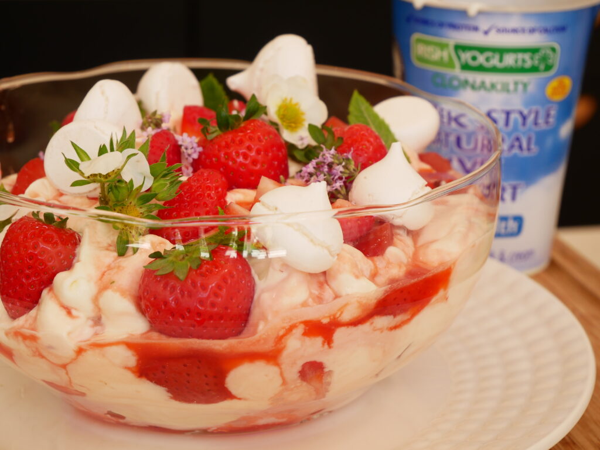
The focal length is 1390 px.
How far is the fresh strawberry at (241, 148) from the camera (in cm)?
52.0
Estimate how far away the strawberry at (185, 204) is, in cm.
48.5
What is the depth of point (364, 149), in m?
0.539
